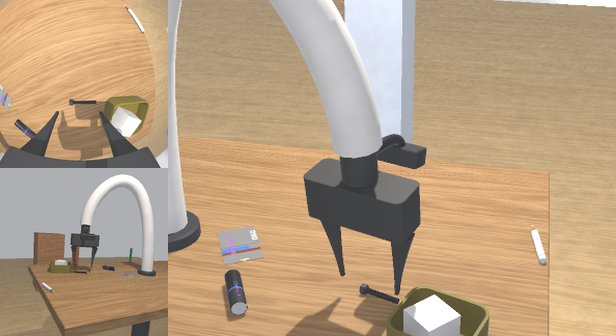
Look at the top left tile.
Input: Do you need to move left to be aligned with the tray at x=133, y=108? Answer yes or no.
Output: No.
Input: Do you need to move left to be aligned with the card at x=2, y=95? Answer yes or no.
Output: Yes.
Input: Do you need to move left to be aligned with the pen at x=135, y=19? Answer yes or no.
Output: No.
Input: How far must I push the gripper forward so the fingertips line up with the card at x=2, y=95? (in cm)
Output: It's 2.5 cm.
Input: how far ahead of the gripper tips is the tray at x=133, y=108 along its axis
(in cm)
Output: Approximately 2.6 cm.
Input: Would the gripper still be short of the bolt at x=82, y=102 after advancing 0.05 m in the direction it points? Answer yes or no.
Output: No.
